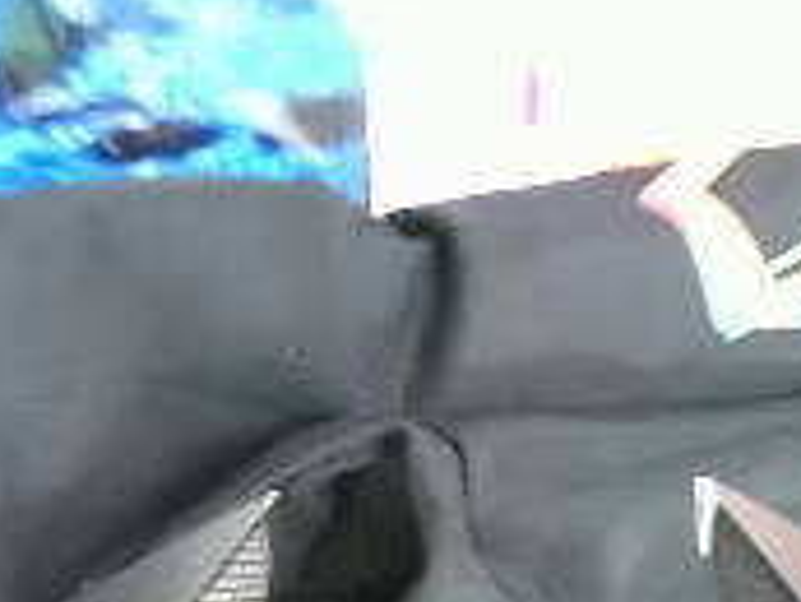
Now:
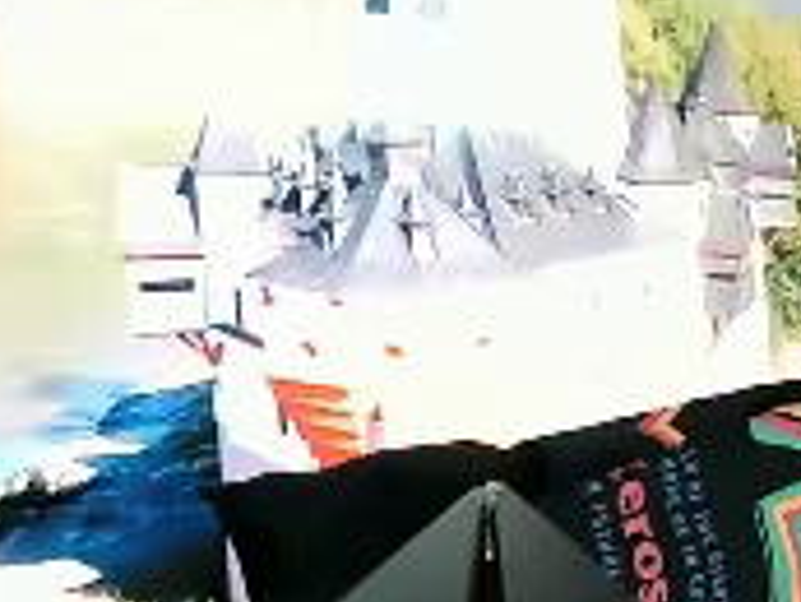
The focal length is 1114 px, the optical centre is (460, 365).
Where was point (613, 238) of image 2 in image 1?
out of view
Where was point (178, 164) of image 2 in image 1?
out of view
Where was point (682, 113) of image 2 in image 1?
out of view
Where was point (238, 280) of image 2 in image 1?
out of view
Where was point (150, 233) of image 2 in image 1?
out of view
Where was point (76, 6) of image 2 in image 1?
out of view
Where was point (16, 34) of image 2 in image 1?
out of view
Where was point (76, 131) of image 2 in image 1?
out of view
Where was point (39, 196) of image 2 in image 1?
out of view
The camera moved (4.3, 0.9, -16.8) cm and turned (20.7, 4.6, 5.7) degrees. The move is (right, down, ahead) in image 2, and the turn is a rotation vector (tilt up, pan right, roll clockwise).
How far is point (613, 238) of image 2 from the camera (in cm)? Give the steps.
Match in image 1: out of view, so can't triangulate
Depth by eye ≈ 49.0 cm
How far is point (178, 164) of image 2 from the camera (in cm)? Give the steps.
Match in image 1: out of view, so can't triangulate
Depth by eye ≈ 40.9 cm
